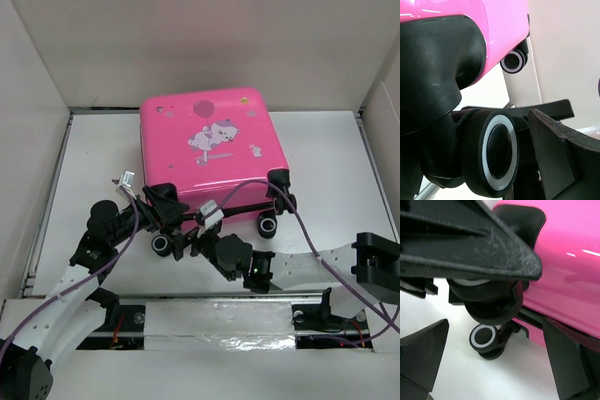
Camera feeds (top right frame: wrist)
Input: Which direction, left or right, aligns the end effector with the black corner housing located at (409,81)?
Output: My answer: left.
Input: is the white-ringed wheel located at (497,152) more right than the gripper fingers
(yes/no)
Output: yes
